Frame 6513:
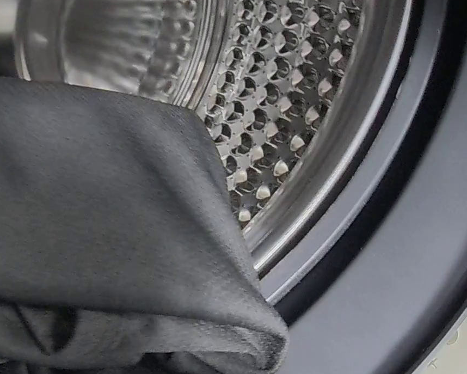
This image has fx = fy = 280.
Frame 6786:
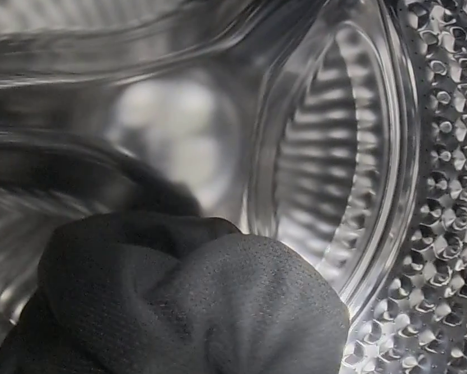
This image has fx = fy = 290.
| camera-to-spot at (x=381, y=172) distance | 12.3 inches |
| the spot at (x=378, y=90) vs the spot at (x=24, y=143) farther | the spot at (x=378, y=90) |
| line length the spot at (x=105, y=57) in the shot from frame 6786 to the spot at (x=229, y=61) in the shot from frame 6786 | 2.9 inches |
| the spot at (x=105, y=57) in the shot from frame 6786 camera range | 6.3 inches |
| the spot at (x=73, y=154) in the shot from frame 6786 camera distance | 5.9 inches |
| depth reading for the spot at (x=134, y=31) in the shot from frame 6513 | 10.4 inches |
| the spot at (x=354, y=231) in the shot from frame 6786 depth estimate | 11.8 inches |
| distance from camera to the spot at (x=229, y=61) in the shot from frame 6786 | 7.1 inches |
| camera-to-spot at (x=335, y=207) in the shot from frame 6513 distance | 5.3 inches |
